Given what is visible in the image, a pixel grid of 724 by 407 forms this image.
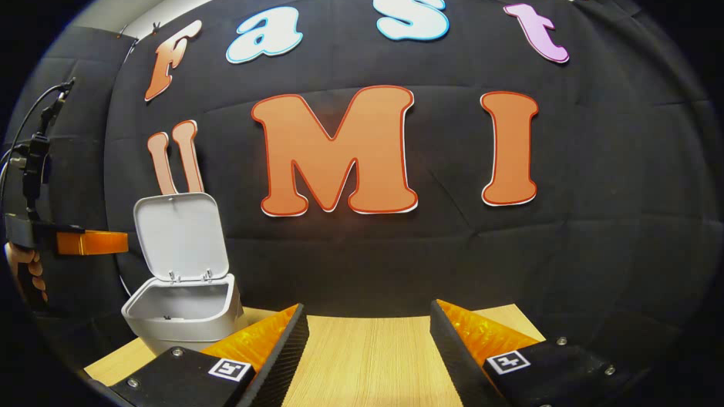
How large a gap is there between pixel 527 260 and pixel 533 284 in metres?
0.115

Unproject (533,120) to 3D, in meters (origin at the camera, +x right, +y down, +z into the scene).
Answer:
(0.411, -0.224, 0.468)

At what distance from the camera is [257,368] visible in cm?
7.4

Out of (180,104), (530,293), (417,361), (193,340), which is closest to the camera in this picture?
(193,340)

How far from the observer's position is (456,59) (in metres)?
0.453

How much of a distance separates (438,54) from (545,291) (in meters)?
0.811

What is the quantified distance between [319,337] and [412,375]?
0.888 ft

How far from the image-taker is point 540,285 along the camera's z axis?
577 mm

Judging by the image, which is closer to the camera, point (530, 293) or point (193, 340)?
point (193, 340)

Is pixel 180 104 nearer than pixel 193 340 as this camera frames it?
No

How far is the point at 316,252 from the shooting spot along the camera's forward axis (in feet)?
1.911

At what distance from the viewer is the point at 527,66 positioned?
1.433 feet

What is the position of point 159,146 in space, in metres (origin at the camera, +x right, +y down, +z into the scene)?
(-0.584, -0.186, 0.534)

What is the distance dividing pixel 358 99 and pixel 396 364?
25.87 inches

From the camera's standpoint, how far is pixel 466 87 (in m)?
0.465

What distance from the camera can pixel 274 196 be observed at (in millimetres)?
543

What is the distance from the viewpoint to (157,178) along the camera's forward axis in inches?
22.20

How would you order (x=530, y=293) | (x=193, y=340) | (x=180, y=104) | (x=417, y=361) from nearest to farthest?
1. (x=193, y=340)
2. (x=417, y=361)
3. (x=180, y=104)
4. (x=530, y=293)

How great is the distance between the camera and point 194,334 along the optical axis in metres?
0.241

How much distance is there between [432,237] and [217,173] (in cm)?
54.9

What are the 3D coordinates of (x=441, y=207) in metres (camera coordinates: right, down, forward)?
(0.174, 0.011, 0.532)

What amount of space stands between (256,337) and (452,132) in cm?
51.9

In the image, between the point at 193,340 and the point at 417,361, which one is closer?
the point at 193,340
